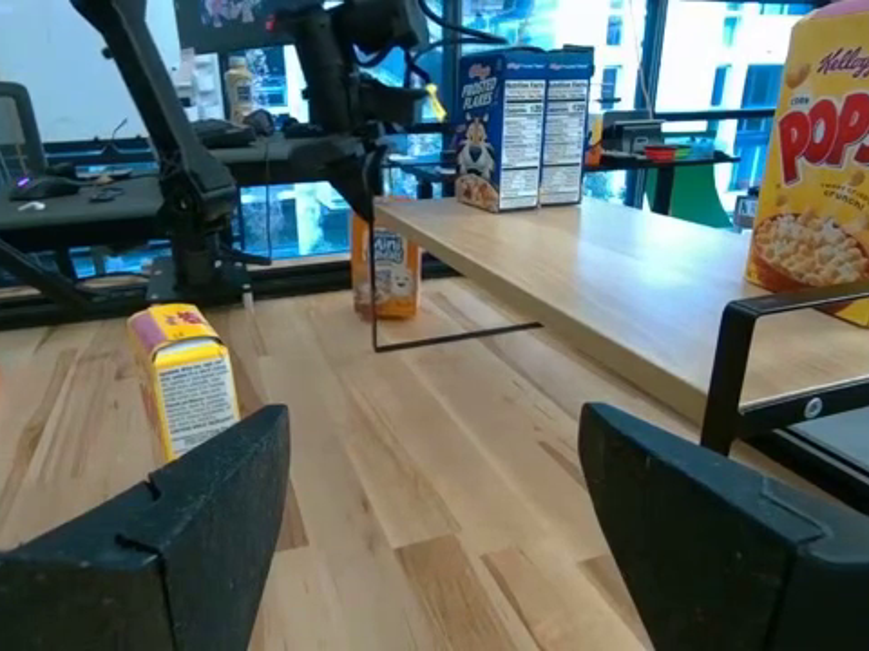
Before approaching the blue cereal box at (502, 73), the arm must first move 7.6 centimetres to the right and 7.9 centimetres up.
